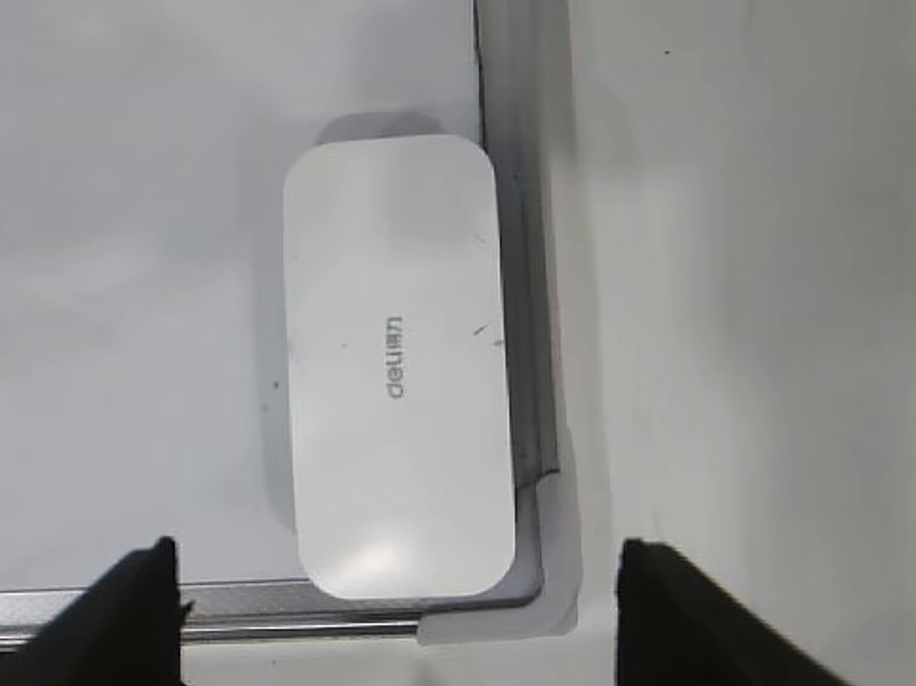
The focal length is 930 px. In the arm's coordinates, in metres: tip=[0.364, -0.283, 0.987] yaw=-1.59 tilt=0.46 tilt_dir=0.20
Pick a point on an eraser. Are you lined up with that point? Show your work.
Eraser: at (398, 367)
Going straight down, the gripper lands at: (437, 510)
Offset right in the picture ~ -0.011 m
Offset up in the picture ~ 0.041 m
Picture right, in the arm's axes = (cos(yaw), sin(yaw)) = (cos(-1.59), sin(-1.59)) = (-0.019, -1.000)
Picture up, in the arm's axes = (-sin(yaw), cos(yaw)) = (1.000, -0.019)
Move = offset right * picture right + offset up * picture up = -0.011 * (-0.019, -1.000) + 0.041 * (1.000, -0.019) = (0.041, 0.010) m
New position = tip + move = (0.364, -0.283) + (0.041, 0.010) = (0.405, -0.273) m
Distance to move = sqrt(0.041**2 + 0.010**2) = 0.042 m
Lined up (within 0.02 m)? 0.042 >= 0.02, so no
